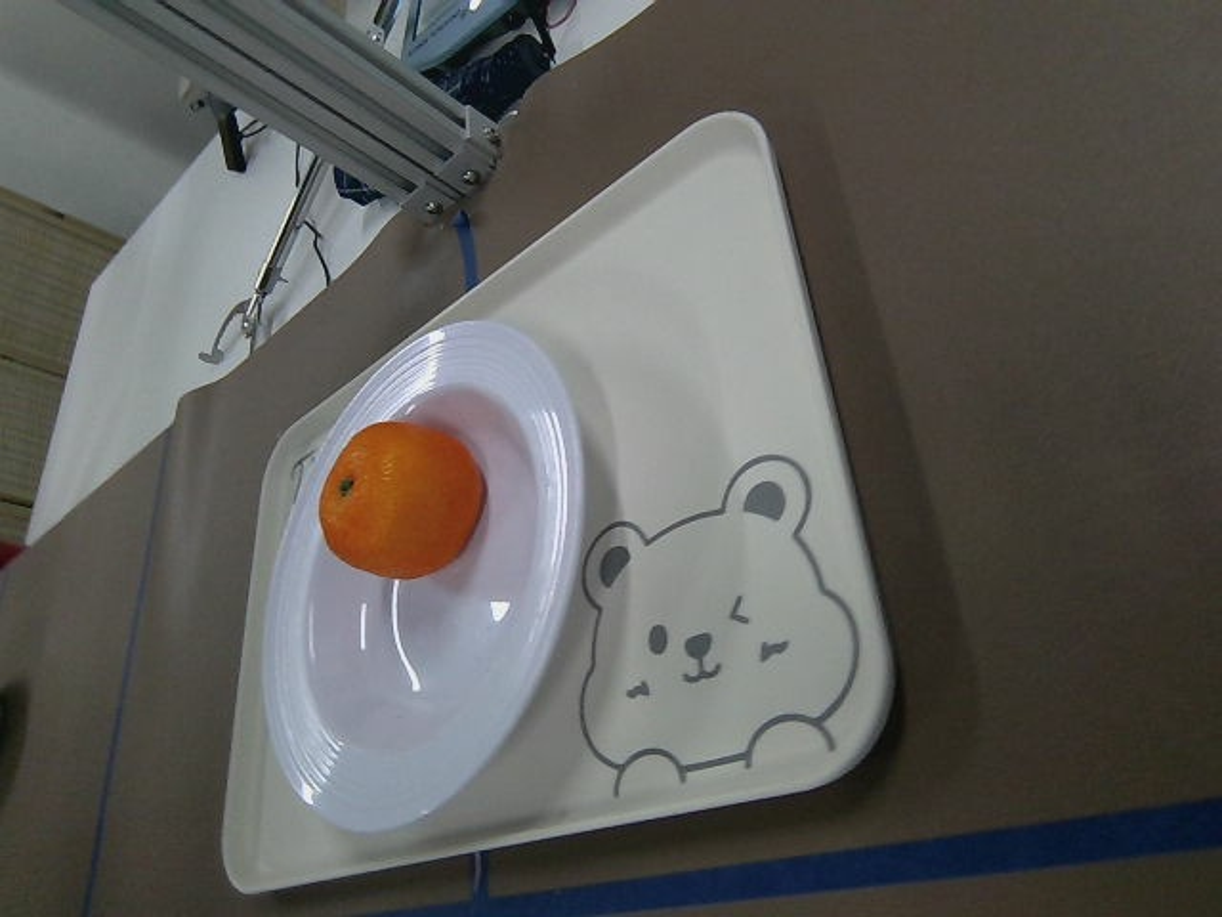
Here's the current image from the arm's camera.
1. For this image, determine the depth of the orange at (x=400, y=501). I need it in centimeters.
Roughly 38.0 centimeters.
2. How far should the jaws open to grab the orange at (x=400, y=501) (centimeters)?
Roughly 6.9 centimeters.
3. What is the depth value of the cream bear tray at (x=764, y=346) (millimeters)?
Roughly 328 millimeters.
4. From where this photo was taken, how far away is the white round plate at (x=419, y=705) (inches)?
Roughly 15.8 inches.
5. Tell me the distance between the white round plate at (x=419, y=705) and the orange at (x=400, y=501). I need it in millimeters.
Roughly 97 millimeters.
